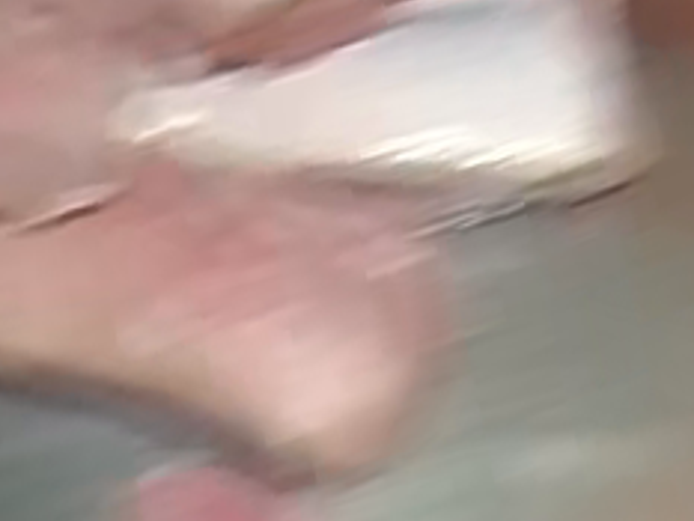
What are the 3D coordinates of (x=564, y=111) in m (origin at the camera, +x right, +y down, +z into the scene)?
(0.116, -0.079, 0.965)

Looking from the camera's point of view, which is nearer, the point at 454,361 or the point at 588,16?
the point at 454,361

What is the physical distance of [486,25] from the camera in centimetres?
98.9

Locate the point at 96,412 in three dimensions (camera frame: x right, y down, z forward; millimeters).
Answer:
(-119, 73, 876)

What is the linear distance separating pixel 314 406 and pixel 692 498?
7.14 inches

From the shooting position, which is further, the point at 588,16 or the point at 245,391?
the point at 588,16

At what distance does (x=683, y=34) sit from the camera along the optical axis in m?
1.017

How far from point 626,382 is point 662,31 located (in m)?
0.234

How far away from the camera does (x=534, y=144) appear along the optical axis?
3.123 ft

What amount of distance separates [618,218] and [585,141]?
1.81 inches

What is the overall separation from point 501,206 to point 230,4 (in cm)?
17.2

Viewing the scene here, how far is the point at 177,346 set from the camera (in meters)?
0.813

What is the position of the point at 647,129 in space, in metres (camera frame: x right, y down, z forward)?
(0.162, -0.071, 0.973)

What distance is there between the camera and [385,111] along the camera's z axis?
938 millimetres

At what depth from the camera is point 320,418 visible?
33.09 inches

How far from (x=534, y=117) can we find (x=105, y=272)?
0.796ft

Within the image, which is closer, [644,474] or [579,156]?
[644,474]

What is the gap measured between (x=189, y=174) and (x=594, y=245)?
213 mm

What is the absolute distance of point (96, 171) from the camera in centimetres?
87.0

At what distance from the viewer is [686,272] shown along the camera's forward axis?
92.4cm

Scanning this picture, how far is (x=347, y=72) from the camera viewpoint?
961 mm
